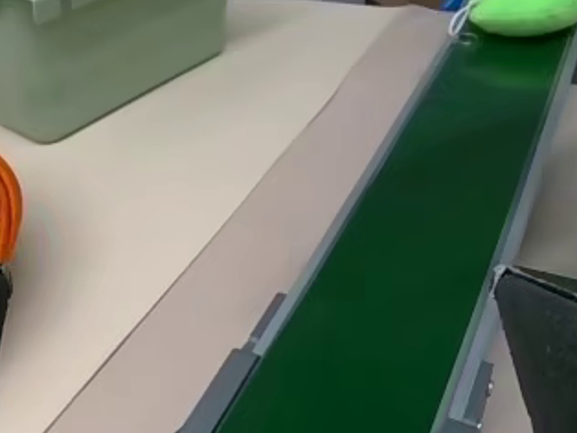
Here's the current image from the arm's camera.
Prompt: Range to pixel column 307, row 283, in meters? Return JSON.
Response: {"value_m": 0.322}

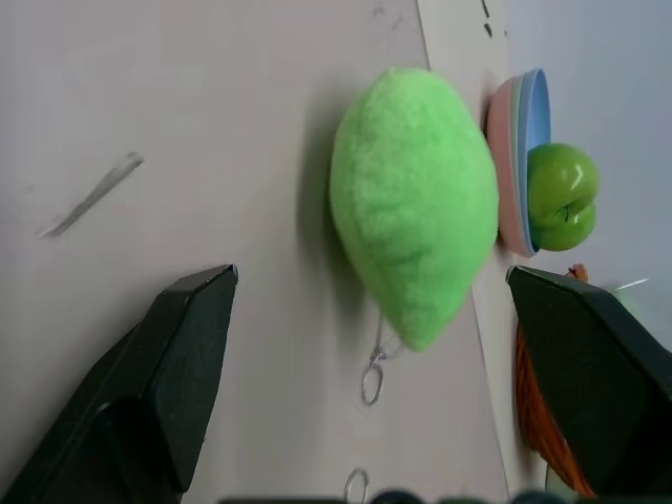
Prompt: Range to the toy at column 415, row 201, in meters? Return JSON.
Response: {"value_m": 0.121}

